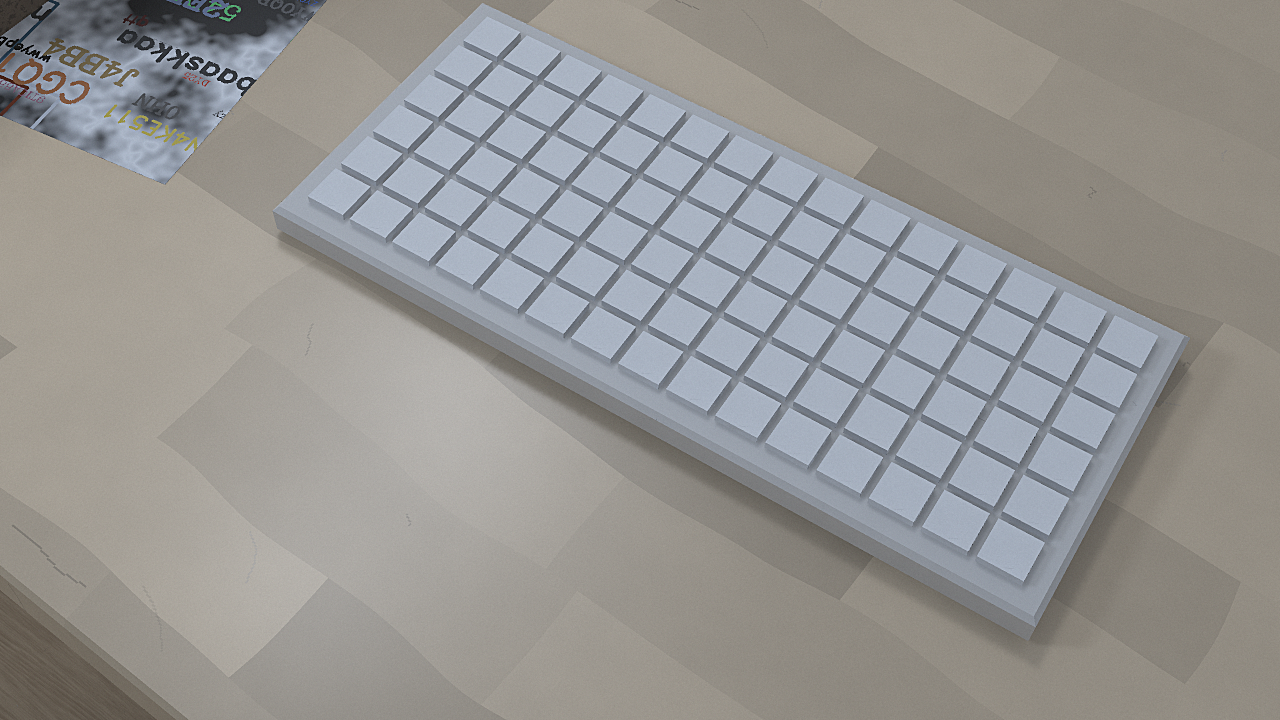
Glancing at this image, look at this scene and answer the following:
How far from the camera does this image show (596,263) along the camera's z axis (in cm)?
55.3

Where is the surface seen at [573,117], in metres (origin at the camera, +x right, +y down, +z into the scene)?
(-0.025, -0.091, 0.592)

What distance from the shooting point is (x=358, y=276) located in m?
0.569

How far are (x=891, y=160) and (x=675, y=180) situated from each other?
0.090m

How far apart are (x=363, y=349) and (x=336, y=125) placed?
0.107 metres

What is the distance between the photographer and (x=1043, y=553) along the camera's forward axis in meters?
0.495

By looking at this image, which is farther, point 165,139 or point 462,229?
point 165,139

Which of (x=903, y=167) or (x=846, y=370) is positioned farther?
(x=903, y=167)

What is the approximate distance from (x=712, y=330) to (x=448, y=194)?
0.364 feet

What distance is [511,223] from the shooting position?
562 mm

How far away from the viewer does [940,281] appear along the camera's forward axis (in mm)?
555

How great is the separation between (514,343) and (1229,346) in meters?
0.253

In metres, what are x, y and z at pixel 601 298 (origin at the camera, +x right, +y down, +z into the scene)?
(-0.013, -0.021, 0.548)

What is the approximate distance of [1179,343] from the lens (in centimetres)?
54.2

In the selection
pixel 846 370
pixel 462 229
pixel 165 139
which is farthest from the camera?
pixel 165 139

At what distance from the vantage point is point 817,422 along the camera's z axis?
0.521 m

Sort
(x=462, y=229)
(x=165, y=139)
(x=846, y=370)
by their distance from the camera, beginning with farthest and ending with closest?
(x=165, y=139) > (x=462, y=229) > (x=846, y=370)

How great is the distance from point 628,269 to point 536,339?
0.044 m

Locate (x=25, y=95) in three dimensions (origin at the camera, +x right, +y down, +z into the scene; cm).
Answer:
(-24.0, -10.3, 61.5)

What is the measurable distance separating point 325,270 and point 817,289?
0.581 feet

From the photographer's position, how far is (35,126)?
60.6 centimetres

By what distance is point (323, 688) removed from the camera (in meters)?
0.479
